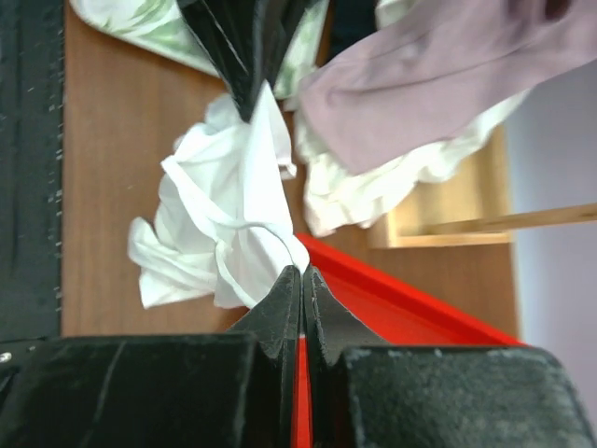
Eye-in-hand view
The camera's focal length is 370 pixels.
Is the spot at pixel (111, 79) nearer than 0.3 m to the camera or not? no
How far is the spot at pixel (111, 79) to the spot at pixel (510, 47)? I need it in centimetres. 47
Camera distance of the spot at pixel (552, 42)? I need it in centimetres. 42
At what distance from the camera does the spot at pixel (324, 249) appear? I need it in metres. 0.44
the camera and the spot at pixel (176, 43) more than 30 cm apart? yes
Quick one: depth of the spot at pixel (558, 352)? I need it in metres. 0.63
